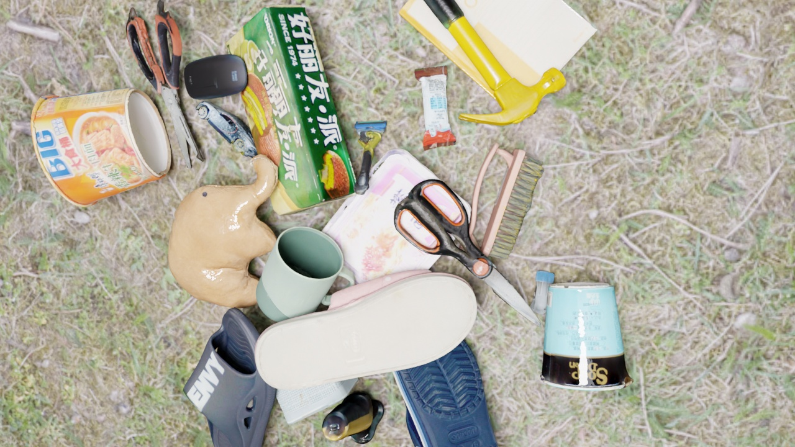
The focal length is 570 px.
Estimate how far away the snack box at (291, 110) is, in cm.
71.7
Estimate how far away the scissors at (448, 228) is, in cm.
68.8
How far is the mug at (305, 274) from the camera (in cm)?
71.1
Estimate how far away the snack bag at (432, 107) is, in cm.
73.4
